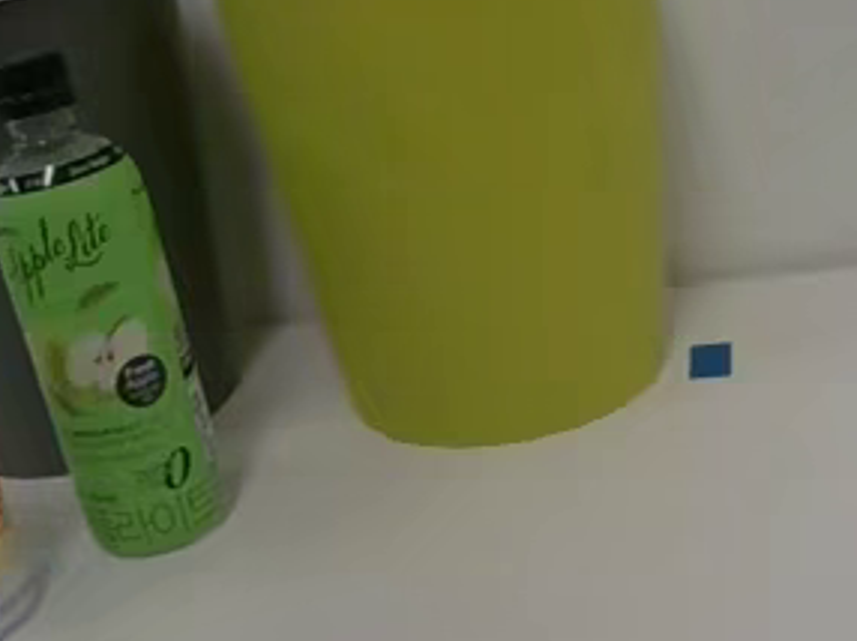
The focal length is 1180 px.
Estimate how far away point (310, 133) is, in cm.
48.3
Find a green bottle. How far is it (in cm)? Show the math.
Position in the image: (76, 241)
Edges: (17, 60), (179, 546)
Span in pixels = √((179 − 17)² + (546 − 60)²) = 512 px
Physical span ≈ 20.5 cm
Distance from the camera = focal length × physical span / span in pixels = 1180 × 20.5 / 512 = 47.2 cm
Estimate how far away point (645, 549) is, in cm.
42.7
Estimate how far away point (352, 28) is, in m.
0.44
